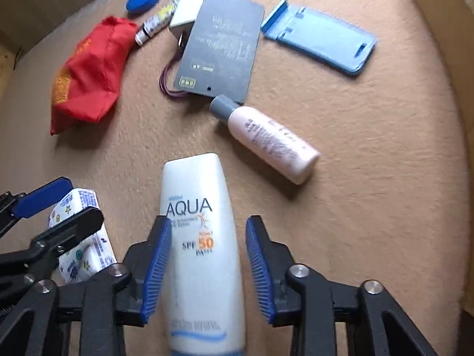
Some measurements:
Relative to the sunscreen tube seen at column 202, row 282, the small pink bottle seen at column 291, row 155 is on the right in the image.
Left/right direction to push the black card seen at column 216, row 63 to the small pink bottle seen at column 291, row 155: right.
Considering only the image's vertical axis, the way the small pink bottle seen at column 291, row 155 lies from the black card seen at column 216, row 63 is down.
The way the sunscreen tube seen at column 202, row 282 must go, vertically in the frame, to land at the black card seen at column 216, row 63 is up.
